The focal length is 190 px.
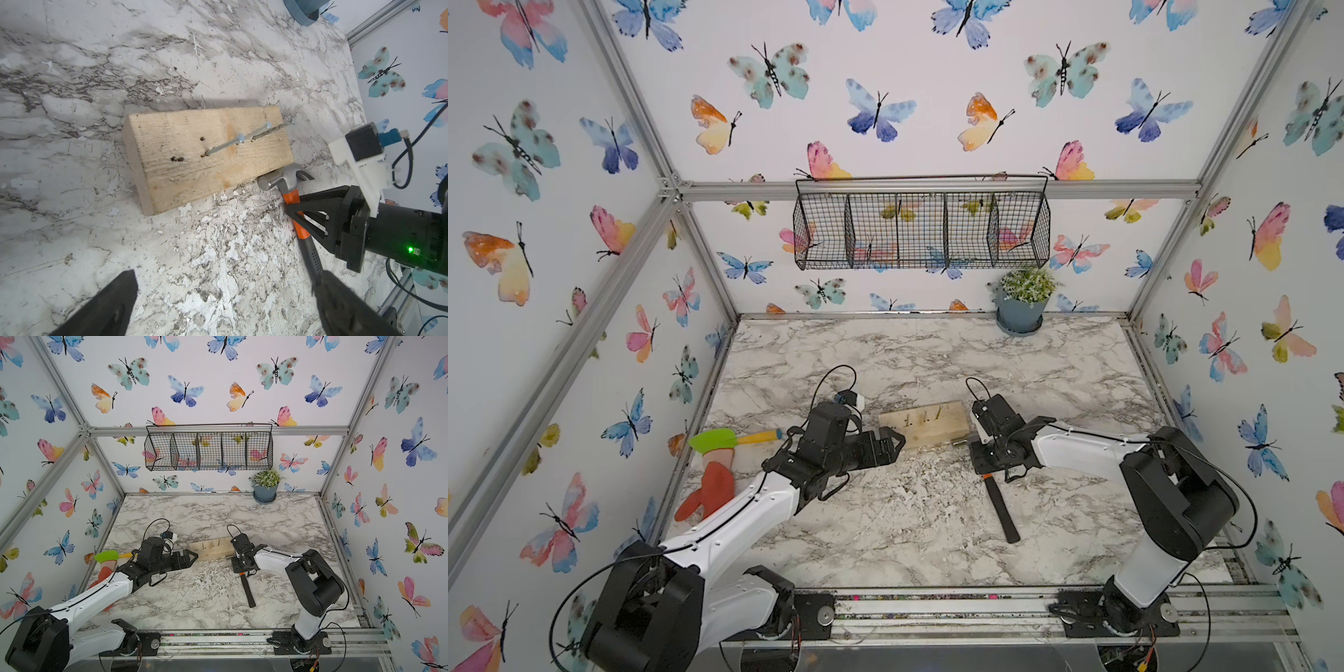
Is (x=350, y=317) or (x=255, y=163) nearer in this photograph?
(x=350, y=317)

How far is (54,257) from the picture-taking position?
14.0 centimetres

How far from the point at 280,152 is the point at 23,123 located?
10.01 inches

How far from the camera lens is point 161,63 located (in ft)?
0.724

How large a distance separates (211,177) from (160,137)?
5.8cm

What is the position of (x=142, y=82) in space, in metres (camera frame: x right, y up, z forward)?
(-0.088, 0.086, 0.204)

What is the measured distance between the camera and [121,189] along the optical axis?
0.573 ft

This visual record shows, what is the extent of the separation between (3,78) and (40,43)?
0.131ft

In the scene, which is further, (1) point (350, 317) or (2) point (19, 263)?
(2) point (19, 263)

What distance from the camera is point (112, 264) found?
0.160 meters

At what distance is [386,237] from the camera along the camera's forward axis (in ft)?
0.632

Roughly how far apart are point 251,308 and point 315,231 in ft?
0.392

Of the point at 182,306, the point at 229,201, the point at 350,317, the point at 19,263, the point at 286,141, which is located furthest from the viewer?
the point at 286,141

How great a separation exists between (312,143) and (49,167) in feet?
1.292

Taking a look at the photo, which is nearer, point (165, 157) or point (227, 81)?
point (165, 157)

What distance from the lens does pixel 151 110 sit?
204 millimetres

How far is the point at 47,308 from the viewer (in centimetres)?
13.4

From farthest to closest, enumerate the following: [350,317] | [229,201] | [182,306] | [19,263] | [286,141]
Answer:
[286,141] → [229,201] → [182,306] → [19,263] → [350,317]

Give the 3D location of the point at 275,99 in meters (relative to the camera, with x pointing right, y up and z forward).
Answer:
(0.089, 0.112, 0.336)

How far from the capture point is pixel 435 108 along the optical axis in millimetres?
528

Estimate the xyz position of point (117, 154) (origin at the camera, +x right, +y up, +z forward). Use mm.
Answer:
(-100, 11, 178)

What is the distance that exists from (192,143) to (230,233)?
0.386 feet

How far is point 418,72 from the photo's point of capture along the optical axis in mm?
550
